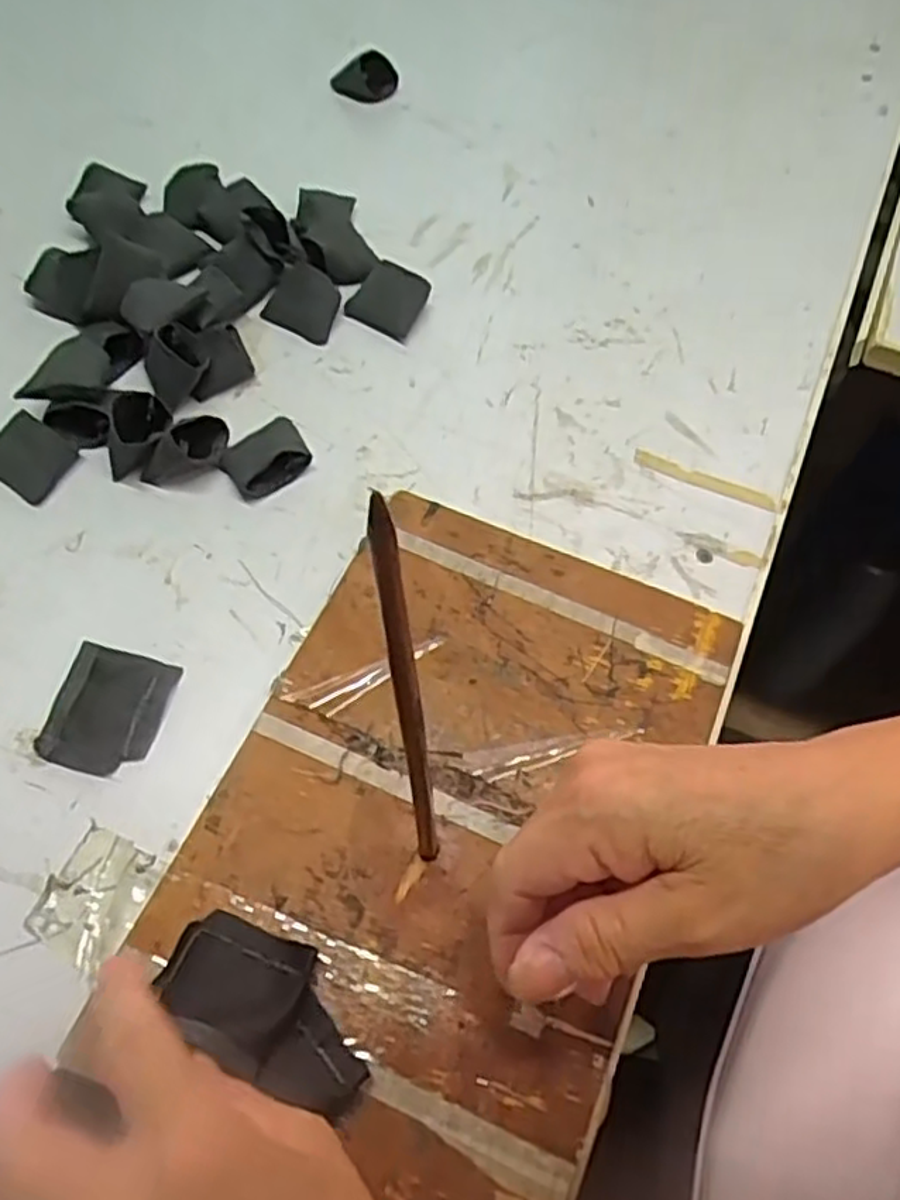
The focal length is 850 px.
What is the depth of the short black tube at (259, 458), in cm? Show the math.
Edge pixels: (231, 480), (302, 438)
Real size: about 4.2 cm
Size in the image = sqrt((302 - 231)^2 + (480 - 438)^2) = 82 px
Depth = focal length * real size / size in the image = 850 * 4.2 / 82 = 43.5 cm
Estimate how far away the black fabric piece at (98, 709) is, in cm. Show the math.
Edge pixels: (131, 653), (80, 773)
Real size: about 5.6 cm
Size in the image = sqrt((131 - 80)^2 + (773 - 653)^2) = 130 px
Depth = focal length * real size / size in the image = 850 * 5.6 / 130 = 36.6 cm
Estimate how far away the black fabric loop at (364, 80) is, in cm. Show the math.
Edge pixels: (338, 95), (383, 54)
Real size: about 4.1 cm
Size in the image = sqrt((383 - 338)^2 + (95 - 54)^2) = 61 px
Depth = focal length * real size / size in the image = 850 * 4.1 / 61 = 57.1 cm
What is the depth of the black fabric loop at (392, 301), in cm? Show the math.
Edge pixels: (360, 285), (420, 315)
Real size: about 3.8 cm
Size in the image = sqrt((420 - 360)^2 + (315 - 285)^2) = 67 px
Depth = focal length * real size / size in the image = 850 * 3.8 / 67 = 48.2 cm
